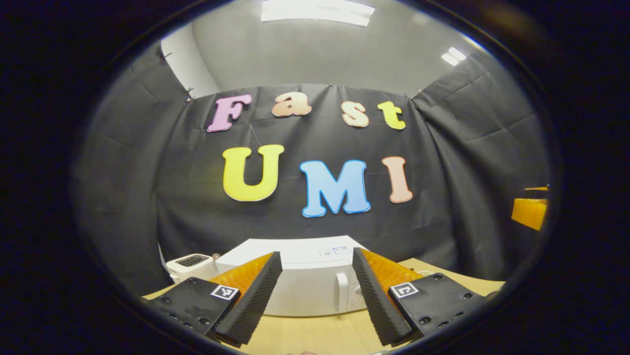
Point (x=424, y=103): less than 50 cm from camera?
No

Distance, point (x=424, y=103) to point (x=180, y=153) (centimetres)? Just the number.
192.9

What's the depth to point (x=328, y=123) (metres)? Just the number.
0.900

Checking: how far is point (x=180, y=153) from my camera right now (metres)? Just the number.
0.740

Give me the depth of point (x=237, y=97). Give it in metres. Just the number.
0.931

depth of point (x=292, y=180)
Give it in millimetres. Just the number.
783

